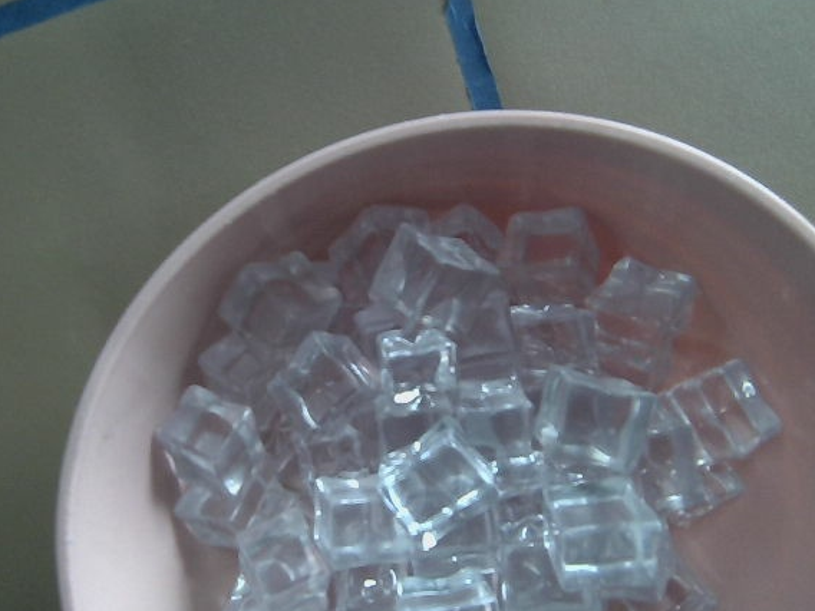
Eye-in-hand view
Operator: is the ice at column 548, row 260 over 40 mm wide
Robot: No
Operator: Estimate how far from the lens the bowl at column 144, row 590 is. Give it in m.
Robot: About 0.179 m
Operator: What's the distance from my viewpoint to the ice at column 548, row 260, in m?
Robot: About 0.188 m
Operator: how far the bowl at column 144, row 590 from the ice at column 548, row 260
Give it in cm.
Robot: About 14.4 cm
